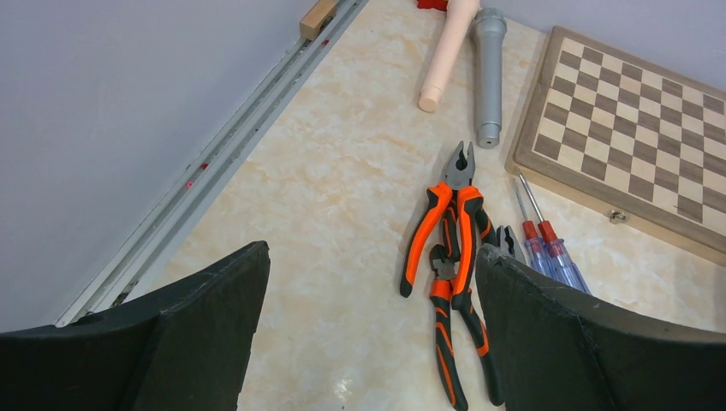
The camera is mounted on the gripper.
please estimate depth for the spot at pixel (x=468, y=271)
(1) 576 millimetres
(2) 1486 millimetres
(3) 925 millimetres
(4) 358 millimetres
4
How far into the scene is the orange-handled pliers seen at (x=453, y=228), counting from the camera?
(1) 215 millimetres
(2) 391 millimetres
2
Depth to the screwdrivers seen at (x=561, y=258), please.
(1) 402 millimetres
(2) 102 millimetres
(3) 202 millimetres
1
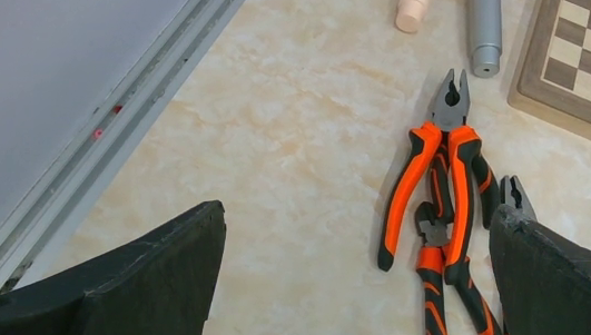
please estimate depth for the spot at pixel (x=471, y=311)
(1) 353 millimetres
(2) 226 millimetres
1
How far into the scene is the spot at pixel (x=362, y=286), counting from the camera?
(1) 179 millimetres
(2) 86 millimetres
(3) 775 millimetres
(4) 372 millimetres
4
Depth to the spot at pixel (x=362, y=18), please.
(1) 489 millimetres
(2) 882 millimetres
1
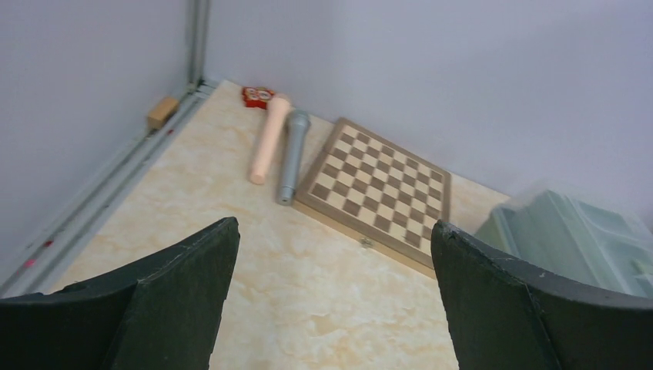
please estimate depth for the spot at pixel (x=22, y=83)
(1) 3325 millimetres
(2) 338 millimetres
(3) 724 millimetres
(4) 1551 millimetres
2
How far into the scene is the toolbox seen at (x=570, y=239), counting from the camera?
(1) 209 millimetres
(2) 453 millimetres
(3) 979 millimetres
2
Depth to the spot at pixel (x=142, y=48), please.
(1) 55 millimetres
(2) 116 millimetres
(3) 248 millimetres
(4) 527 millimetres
4
